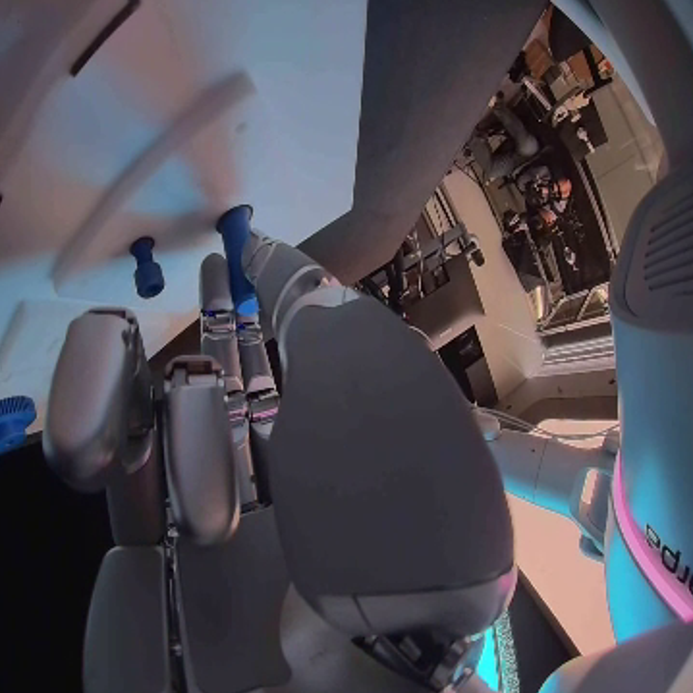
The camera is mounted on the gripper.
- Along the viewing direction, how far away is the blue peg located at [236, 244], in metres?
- about 0.122 metres
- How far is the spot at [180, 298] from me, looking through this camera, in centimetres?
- about 16.4 centimetres
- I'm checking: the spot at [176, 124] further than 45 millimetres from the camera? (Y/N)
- Y
